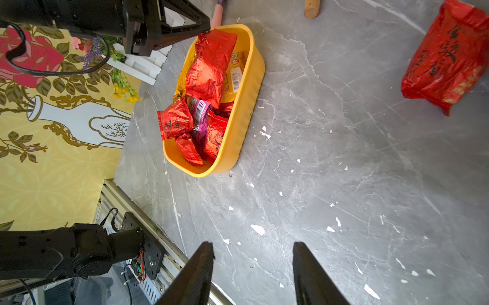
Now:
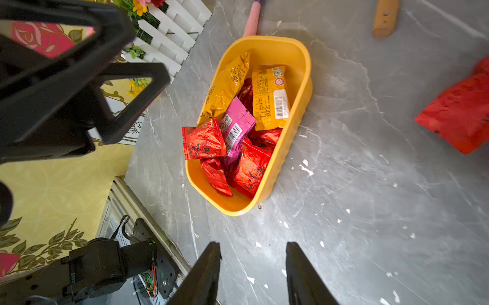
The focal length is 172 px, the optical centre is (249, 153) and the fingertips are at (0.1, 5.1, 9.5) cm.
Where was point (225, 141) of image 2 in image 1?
[193, 116]
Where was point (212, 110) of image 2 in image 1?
[180, 91]
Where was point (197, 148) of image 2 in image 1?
[169, 124]
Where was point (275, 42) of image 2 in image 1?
[228, 29]
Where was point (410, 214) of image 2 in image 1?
[343, 151]
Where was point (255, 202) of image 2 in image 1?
[218, 162]
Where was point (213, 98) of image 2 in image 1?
[180, 80]
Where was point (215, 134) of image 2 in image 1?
[183, 110]
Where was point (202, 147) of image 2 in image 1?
[174, 123]
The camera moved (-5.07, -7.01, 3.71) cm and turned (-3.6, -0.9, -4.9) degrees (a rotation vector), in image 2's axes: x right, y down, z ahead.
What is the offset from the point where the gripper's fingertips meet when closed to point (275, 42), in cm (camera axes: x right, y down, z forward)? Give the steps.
Same point in image 1: (228, 29)
Lens distortion: small
Corrected for the turn = (228, 29) rotated by (3.6, 0.9, 4.9) degrees = (241, 11)
Disparity in x = 241 - 275 = -34 px
Pixels from centre = 241 - 249 = -8 px
Depth = (focal length * move right - pixels from centre * move ahead) / disparity = (172 * (-5.07) - (-8) * 3.71) / (-34) = (-872.04 - (-29.68)) / (-34) = -842.36 / (-34) = 24.8 cm
Right of the camera ≈ 3.7 cm
Down from the camera ≈ -15.0 cm
Offset = (right, down, depth) - fingertips = (3.7, -15.0, 24.8) - (0.1, 5.1, 9.5) = (3.6, -20.1, 15.3) cm
Between the fingers? no
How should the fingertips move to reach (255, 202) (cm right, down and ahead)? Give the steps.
Same point in image 1: (218, 162)
Lens distortion: small
Corrected for the turn = (218, 162) rotated by (3.6, 0.9, 4.9) degrees = (221, 149)
Disparity in y = 149 - 202 = -53 px
Pixels from centre = 149 - 153 = -4 px
Depth = (focal length * move down - pixels from centre * move ahead) / disparity = (172 * (-7.01) - (-4) * 3.71) / (-53) = (-1205.72 - (-14.84)) / (-53) = -1190.88 / (-53) = 22.5 cm
Right of the camera ≈ 0.8 cm
Down from the camera ≈ 6.1 cm
Offset = (right, down, depth) - fingertips = (0.8, 6.1, 22.5) - (0.1, 5.1, 9.5) = (0.7, 1.0, 13.0) cm
Between the fingers? no
